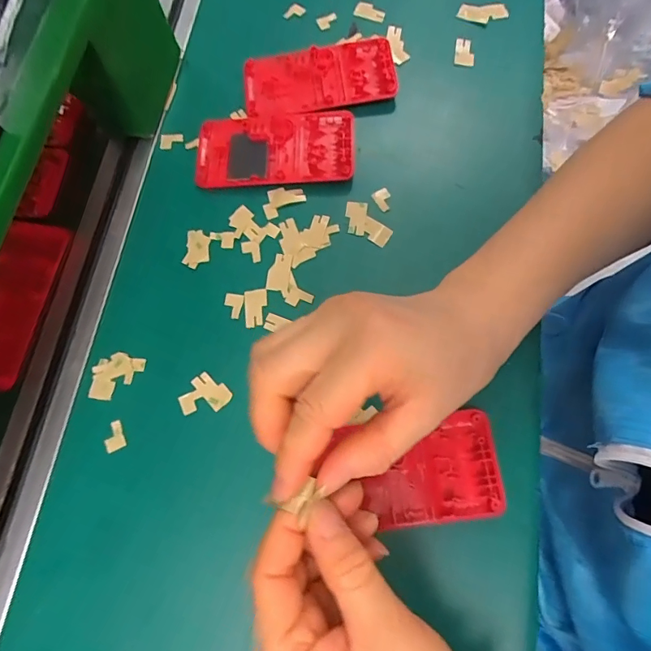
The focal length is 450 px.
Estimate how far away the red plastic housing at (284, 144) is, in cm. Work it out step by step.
Edge pixels: (197, 154), (355, 145)
Real span ~ 12.2 cm
Span in the image = sqrt((355 - 197)**2 + (154 - 145)**2) = 158 px
Distance from the camera = focal length * real span / span in the image = 450 * 12.2 / 158 = 34.7 cm
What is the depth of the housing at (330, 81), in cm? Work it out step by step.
Edge pixels: (244, 91), (395, 67)
Real span ~ 12.5 cm
Span in the image = sqrt((395 - 244)**2 + (91 - 67)**2) = 153 px
Distance from the camera = focal length * real span / span in the image = 450 * 12.5 / 153 = 36.8 cm
